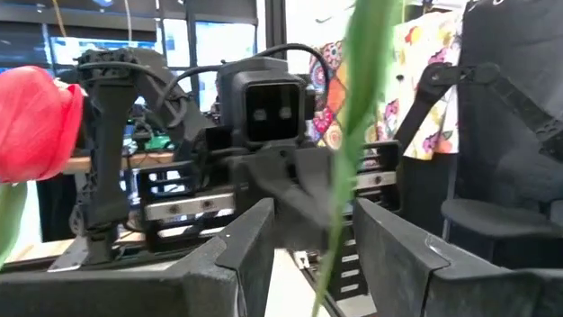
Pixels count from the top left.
Q1. Quick one: the surface at <494, 236> nearer the lens than the surface at <180, 107>? Reply YES or NO.
A1. NO.

Q2. At what distance from the camera does the surface at <174, 24> appear? Answer in m.
A2. 4.16 m.

Q3. Give me the range from the camera to the surface at <230, 23>. Answer in m.
A3. 4.40 m.

Q4. What's the spatial distance between the surface at <174, 24> and the surface at <84, 33>? Answer in m.
A4. 1.12 m.

Q5. delta depth the surface at <298, 281> vs the surface at <239, 209>? Answer in m.
A5. 0.34 m.

Q6. the depth at the surface at <84, 33>? Answer in m.
A6. 3.78 m.

